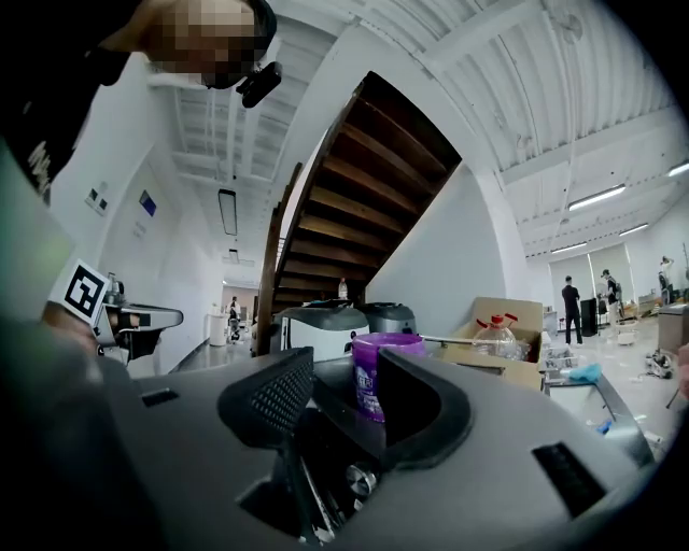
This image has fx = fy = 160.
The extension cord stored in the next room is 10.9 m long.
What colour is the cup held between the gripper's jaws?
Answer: The cup is purple.
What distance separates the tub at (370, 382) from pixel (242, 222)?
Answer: Straight line: 3.2 m.
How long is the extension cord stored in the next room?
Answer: The extension cord is 10.9 m long.
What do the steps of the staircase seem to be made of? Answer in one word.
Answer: Wood
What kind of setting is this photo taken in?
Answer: A large indoor workspace
